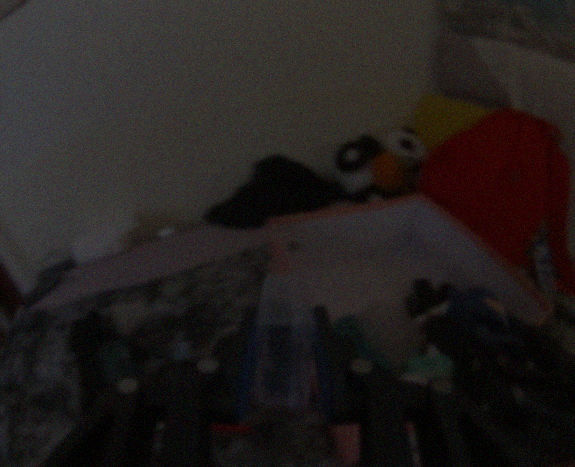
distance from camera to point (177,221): 68.5 centimeters
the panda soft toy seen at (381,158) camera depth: 60.3 centimeters
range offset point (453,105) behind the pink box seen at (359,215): 18.8 centimeters
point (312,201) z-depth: 60.0 centimeters
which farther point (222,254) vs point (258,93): point (258,93)
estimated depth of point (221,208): 63.6 centimeters
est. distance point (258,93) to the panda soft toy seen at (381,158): 37.1 centimeters
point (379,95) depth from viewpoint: 68.8 centimeters
